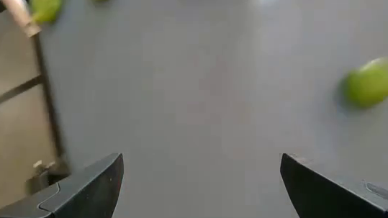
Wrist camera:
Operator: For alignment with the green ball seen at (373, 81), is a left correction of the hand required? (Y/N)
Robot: N
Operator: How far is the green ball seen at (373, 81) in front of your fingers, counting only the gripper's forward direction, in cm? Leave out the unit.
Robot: 14.4
